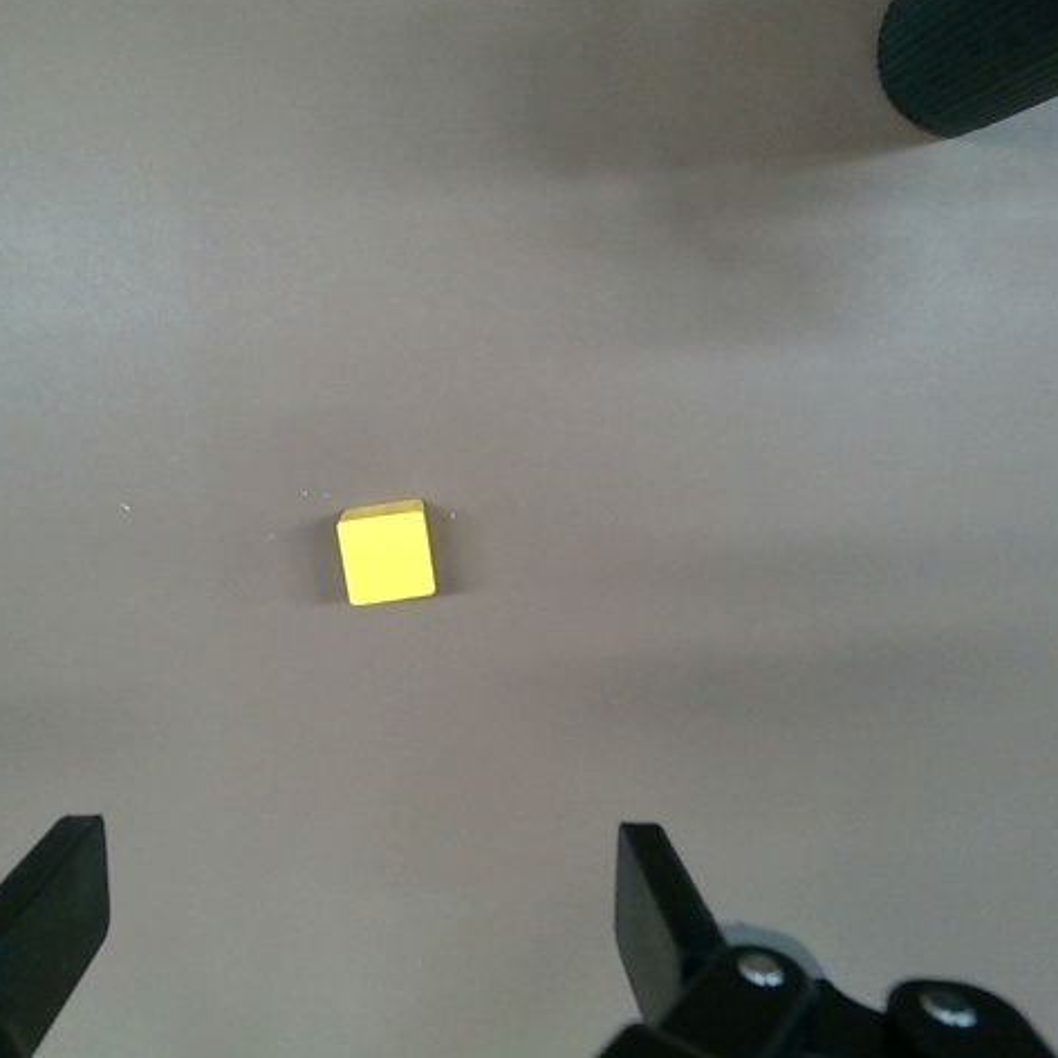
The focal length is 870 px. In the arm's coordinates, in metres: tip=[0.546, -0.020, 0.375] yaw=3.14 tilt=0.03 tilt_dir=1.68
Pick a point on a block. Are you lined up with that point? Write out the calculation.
Block: pixel (388, 554)
Where the gripper would land: (400, 550)
Offset right in the picture ≈ -0.006 m
Offset up in the picture ≈ -0.002 m
Picture right, in the arm's axes = (cos(yaw), sin(yaw)) = (cos(3.14), sin(3.14)) = (-1.000, 0.002)
Picture up, in the arm's axes = (-sin(yaw), cos(yaw)) = (-0.002, -1.000)
Move = offset right × picture right + offset up × picture up = -0.006 × (-1.000, 0.002) + (-0.002) × (-0.002, -1.000) = (0.006, 0.002) m
Target = tip + move = (0.546, -0.020) + (0.006, 0.002) = (0.552, -0.018) m
Distance to move = √(0.006² + 0.002²) = 0.006 m
Lined up (within 0.02 m)? 0.006 < 0.02, so yes
